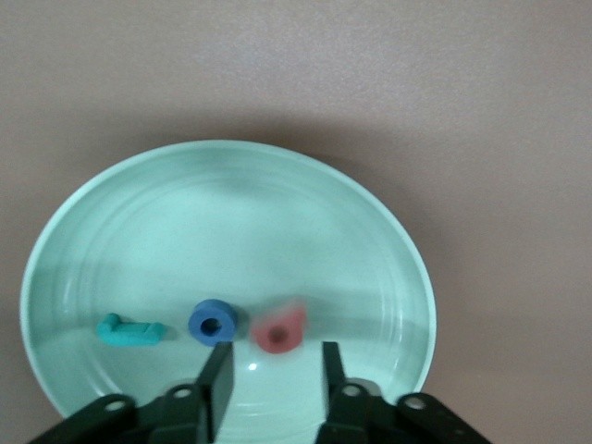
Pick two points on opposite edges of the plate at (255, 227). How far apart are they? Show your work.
Actual span: about 18.8 cm
Opposite edges: (22, 288), (432, 295)
Span in the image = sqrt((432 - 22)^2 + (295 - 288)^2) = 410 px
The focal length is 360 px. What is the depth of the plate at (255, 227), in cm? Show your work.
Distance = focal length * actual span / span in the image = 360 * 18.8 / 410 = 16.5 cm
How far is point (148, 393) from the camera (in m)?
0.209
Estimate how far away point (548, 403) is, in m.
0.225
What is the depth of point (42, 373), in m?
0.177
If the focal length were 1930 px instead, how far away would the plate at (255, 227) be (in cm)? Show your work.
Distance = focal length * actual span / span in the image = 1930 * 18.8 / 410 = 88.5 cm
